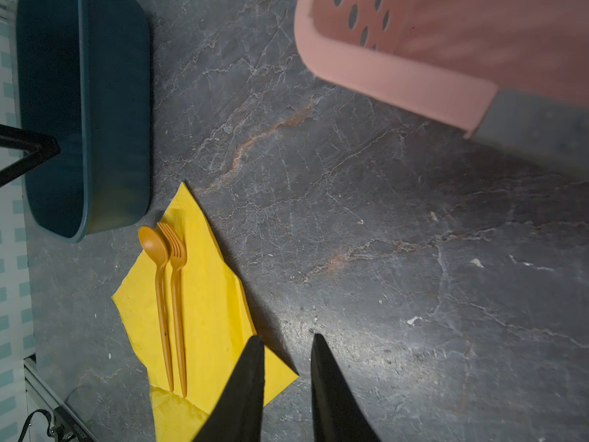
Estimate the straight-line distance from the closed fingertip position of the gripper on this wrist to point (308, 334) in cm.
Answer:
10.0

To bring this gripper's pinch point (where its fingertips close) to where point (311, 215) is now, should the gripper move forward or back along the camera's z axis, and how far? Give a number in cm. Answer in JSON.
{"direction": "forward", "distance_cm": 8.3}

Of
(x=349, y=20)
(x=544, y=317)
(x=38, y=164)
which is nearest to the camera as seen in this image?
(x=349, y=20)

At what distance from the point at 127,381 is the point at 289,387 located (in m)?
0.27

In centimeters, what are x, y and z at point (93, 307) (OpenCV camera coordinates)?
(-30.2, 12.1, 36.6)

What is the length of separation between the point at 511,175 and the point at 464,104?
89 millimetres

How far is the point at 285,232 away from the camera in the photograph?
19.1 centimetres

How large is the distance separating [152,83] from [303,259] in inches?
9.22

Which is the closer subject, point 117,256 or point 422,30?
point 422,30

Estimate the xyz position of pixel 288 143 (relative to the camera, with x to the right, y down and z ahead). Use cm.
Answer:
(-0.5, -5.4, 18.2)

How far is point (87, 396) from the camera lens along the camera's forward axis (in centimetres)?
40.7

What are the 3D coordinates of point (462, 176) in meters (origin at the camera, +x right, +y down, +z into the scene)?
(0.089, -0.022, 0.134)

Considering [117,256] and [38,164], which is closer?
[38,164]

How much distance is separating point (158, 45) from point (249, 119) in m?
0.14

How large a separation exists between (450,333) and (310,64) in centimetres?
15.0

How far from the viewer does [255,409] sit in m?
0.08

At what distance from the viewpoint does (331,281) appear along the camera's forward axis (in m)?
0.18

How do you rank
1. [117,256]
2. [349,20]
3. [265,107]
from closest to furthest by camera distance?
[349,20] < [265,107] < [117,256]

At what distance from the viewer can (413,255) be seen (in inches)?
5.88

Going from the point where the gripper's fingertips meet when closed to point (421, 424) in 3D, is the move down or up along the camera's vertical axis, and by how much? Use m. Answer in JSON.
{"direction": "down", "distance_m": 0.069}

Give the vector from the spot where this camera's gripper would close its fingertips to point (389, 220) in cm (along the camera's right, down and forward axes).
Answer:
(6.2, -4.8, 5.8)

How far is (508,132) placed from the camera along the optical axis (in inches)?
2.37

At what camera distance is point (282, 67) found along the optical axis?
178 millimetres

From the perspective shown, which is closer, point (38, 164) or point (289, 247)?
point (289, 247)

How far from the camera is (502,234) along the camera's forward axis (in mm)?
129

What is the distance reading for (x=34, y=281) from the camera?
0.50 metres

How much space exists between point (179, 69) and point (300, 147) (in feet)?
0.50
